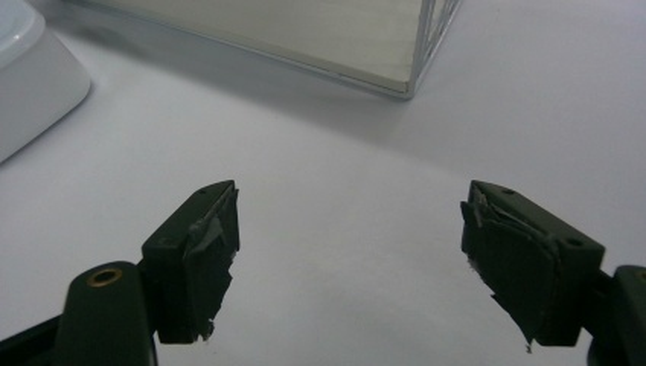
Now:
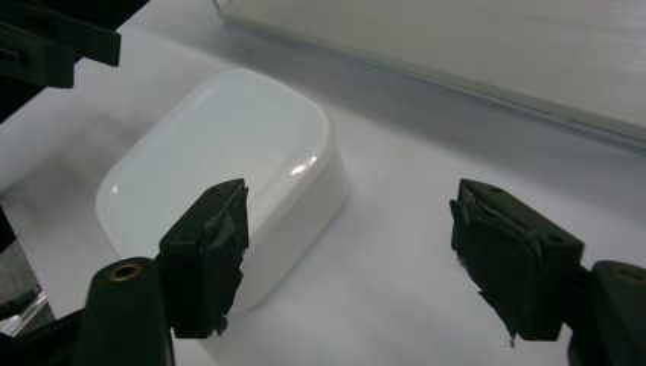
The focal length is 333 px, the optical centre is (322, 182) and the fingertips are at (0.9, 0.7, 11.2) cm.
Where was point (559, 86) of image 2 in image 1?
[332, 48]
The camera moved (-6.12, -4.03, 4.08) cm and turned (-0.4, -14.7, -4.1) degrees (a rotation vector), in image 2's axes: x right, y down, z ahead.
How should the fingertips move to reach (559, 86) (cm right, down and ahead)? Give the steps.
In image 1: (332, 48)
Lens distortion: small
Corrected for the turn = (332, 48) rotated by (0.4, 14.7, 4.1) degrees = (431, 43)
Disparity in x = 431 - 559 = -128 px
Pixels from centre = 431 - 322 = 109 px
Depth = (focal length · move right - pixels from centre · move ahead) / disparity = (333 · (-6.12) - 109 · 4.08) / (-128) = (-2037.96 - 444.72) / (-128) = -2482.68 / (-128) = 19.4 cm
Right of the camera ≈ 14.0 cm
Down from the camera ≈ -5.7 cm
Offset = (right, down, depth) - fingertips = (14.0, -5.7, 19.4) - (0.9, 0.7, 11.2) = (13.1, -6.4, 8.2) cm
Between the fingers? no
